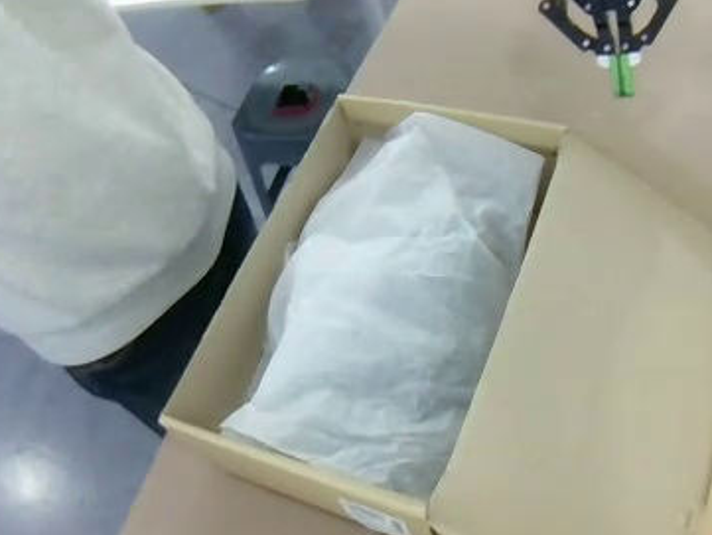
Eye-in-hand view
[request] Depth-wise, which is further back, the point at (592,530) or the point at (162,324)?
[reply] It's the point at (162,324).
[request] Length of the straight line joining the point at (247,530) and the point at (162,324)? Answer in cm.
[reply] I get 27.9 cm.
[request] Is the point at (306,164) further away from the camera than the point at (277,14)?
[reply] No.
[request] How far away does the point at (527,56) sit from the point where this was shot? Answer in cm.
[reply] That's 78.7 cm.
[request] Less than 400 cm between the lens and the point at (81,455)?
[reply] Yes.
[request] i need the depth for the point at (247,530)
Answer in cm.
[reply] Roughly 56.1 cm from the viewpoint.
